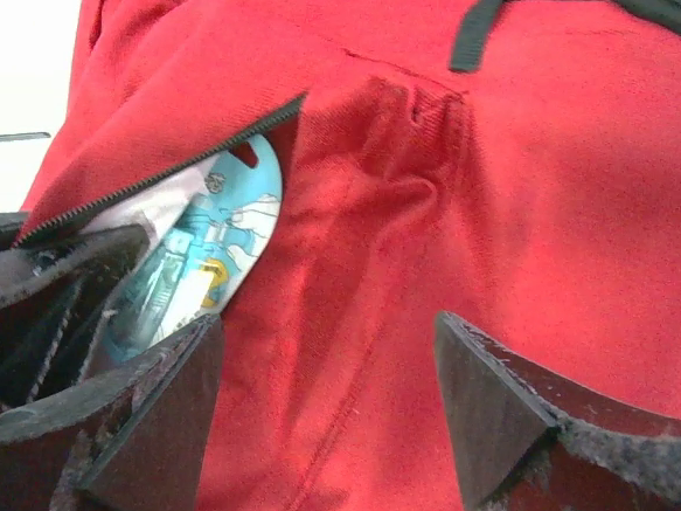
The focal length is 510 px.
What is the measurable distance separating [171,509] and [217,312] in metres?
0.10

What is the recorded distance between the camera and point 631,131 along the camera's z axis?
6.27 inches

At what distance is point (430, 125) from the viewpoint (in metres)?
0.17

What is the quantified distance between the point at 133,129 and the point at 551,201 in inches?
5.48

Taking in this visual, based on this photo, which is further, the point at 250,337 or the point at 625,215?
the point at 250,337

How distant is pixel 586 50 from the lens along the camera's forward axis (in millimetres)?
170

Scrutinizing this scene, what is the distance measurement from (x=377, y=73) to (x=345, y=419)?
122 mm

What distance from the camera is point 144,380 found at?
0.306ft

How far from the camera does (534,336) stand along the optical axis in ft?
0.56

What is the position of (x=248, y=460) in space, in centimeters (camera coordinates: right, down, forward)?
(-3.6, 7.9, 19.3)

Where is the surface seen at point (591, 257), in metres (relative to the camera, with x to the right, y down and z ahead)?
(0.081, 0.001, 0.164)

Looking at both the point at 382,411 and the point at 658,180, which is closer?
the point at 658,180

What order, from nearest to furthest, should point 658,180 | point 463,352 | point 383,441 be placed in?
point 463,352
point 658,180
point 383,441

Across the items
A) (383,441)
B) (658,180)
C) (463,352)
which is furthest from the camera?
(383,441)

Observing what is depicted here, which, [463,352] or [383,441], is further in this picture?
[383,441]

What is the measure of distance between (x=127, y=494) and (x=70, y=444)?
0.02 m

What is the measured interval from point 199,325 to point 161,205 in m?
0.07

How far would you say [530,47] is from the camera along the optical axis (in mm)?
178

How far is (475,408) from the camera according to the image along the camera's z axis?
107 mm

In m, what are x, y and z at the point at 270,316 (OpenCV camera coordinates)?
(-0.027, 0.023, 0.193)

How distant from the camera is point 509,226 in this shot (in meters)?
0.17

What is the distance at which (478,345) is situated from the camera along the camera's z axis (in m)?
0.12
